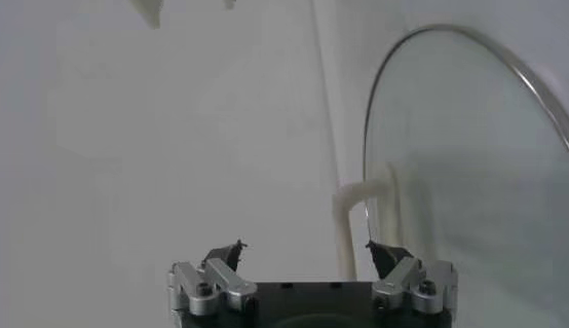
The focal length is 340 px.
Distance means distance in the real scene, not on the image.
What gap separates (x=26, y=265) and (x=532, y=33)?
0.673 m

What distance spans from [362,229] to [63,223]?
46.2cm

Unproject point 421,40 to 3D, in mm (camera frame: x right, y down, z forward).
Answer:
(88, -79, 216)

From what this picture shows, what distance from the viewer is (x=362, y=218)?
41.1 centimetres

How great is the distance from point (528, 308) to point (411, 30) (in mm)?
175

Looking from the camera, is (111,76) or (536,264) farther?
(111,76)

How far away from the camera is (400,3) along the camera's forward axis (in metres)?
0.236

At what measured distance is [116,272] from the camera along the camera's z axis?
0.546 metres

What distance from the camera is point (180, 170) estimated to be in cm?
55.5

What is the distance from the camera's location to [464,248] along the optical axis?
0.655 feet

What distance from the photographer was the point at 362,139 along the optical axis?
0.374 metres

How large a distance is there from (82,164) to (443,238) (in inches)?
20.96

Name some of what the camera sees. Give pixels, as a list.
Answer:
- handle [344,223]

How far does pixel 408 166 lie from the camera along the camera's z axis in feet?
0.842

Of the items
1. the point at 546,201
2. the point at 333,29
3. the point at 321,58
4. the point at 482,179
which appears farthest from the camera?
the point at 321,58

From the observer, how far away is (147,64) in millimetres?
548

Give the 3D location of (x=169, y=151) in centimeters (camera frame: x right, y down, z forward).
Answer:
(-18.6, -2.0, 55.3)

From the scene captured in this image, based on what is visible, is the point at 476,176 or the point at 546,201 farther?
the point at 476,176
